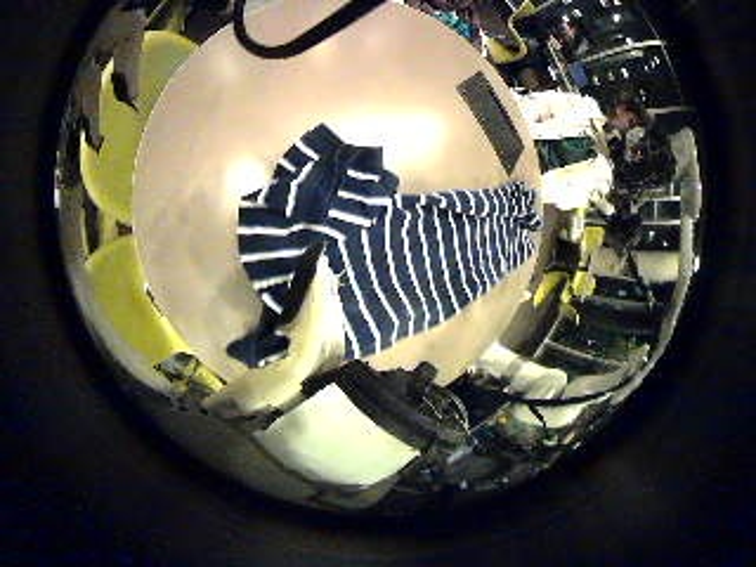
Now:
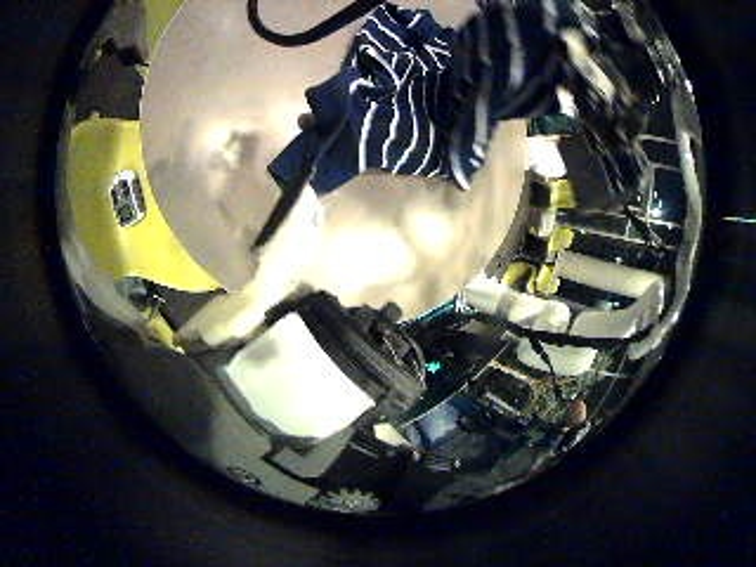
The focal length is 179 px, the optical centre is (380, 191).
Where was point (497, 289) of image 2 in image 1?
[508, 356]
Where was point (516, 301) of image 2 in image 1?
[518, 371]
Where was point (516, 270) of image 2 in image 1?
[550, 280]
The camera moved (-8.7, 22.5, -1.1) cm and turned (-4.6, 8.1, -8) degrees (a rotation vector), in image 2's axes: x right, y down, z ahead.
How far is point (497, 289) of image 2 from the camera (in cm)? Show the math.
Match in image 1: (508, 356)
Lens distortion: too large to triangulate
Depth ≈ 40.3 cm
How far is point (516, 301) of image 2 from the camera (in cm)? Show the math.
Match in image 1: (518, 371)
Lens distortion: too large to triangulate
Depth ≈ 34.2 cm
